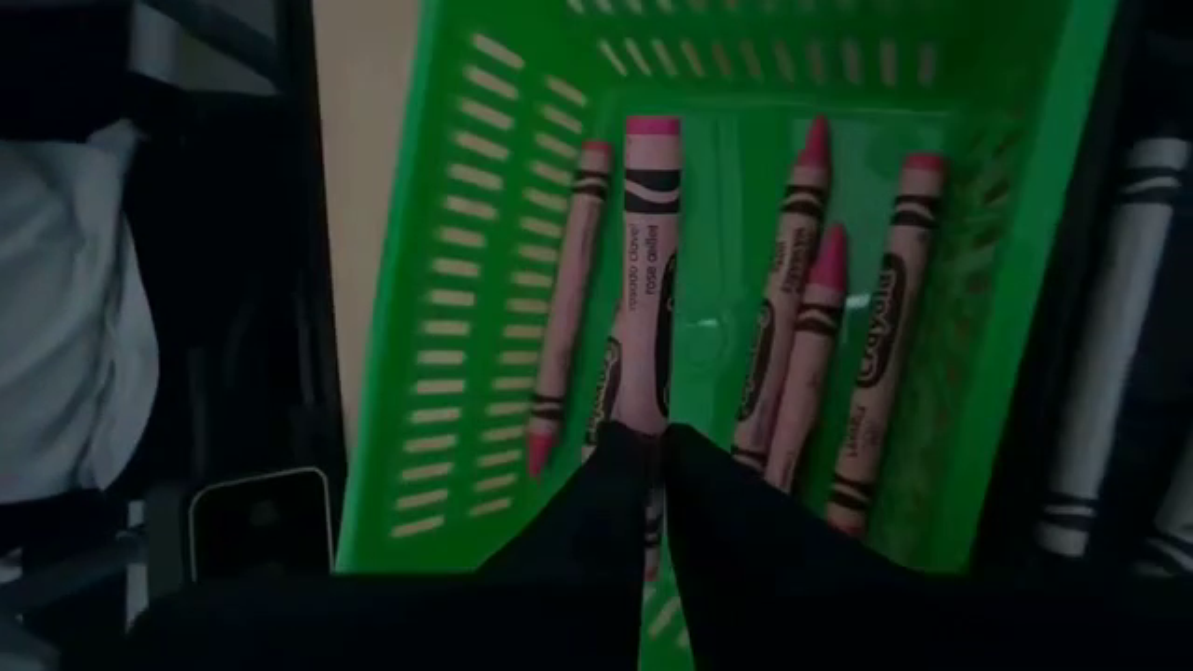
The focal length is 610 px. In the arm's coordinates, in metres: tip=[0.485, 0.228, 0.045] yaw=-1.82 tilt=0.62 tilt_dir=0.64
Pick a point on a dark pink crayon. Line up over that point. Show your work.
Dark pink crayon: pixel (645, 280)
Spot straight below the gripper: (728, 420)
Error right in the picture: about 0.004 m
Error up in the picture: about 0.027 m
Picture right, in the arm's axes = (cos(yaw), sin(yaw)) = (cos(-1.82), sin(-1.82)) = (-0.247, -0.969)
Picture up, in the arm's axes = (-sin(yaw), cos(yaw)) = (0.969, -0.247)
Move = error right * picture right + error up * picture up = 0.004 * (-0.247, -0.969) + 0.027 * (0.969, -0.247) = (0.025, -0.011) m
Goal = tip + move = (0.485, 0.228) + (0.025, -0.011) = (0.510, 0.217) m
Length of the move = sqrt(0.025^2 + (-0.011)^2) = 0.027 m
Lined up before moving (within 0.02 m)? 0.027 >= 0.02, so no
